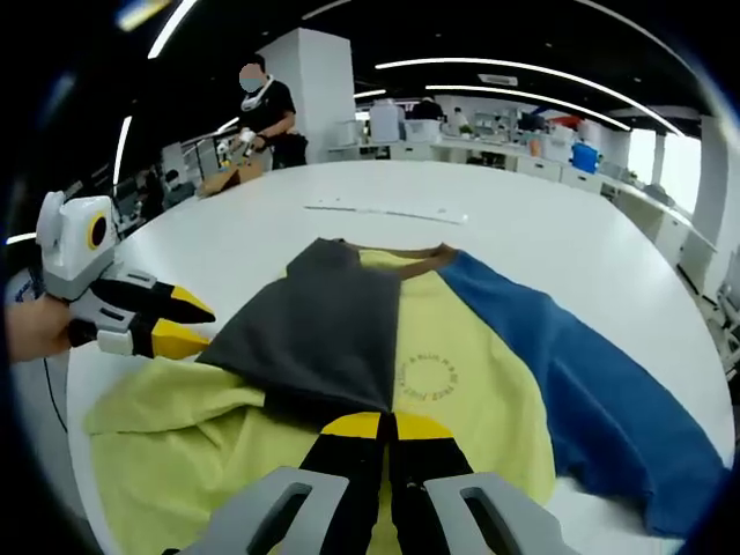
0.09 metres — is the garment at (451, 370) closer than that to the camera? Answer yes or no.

no

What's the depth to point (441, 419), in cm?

11.4 centimetres

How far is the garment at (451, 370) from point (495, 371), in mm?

27 millimetres

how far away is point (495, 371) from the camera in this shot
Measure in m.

0.130 metres

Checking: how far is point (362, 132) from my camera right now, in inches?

83.6 inches

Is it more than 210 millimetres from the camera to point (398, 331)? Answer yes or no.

no

